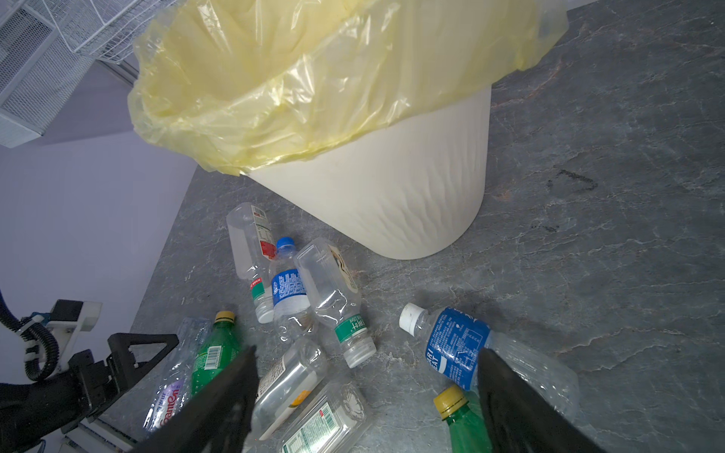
Q1. Estimate the distance from the camera to the surface at [144, 277]. I need it in cm. Just the number.
A1. 63.7

Q2. Estimate depth: the purple-labelled bottle at [169, 404]. I need it in cm. Just the number.
A2. 39.4

Q3. between the surface at [327, 238] and the surface at [436, 356] which is further from camera
A3. surface at [327, 238]

Q4. Given the surface at [654, 70] and the surface at [469, 150], return the one closer to the camera.
A4. surface at [469, 150]

Q5. how far between the purple-labelled bottle at [169, 404] and the surface at [415, 346]
I need it in cm. Just the number.
A5. 39.4

Q6. I'd like the distance from the camera to the surface at [199, 233]. I need it in cm. Just the number.
A6. 62.0

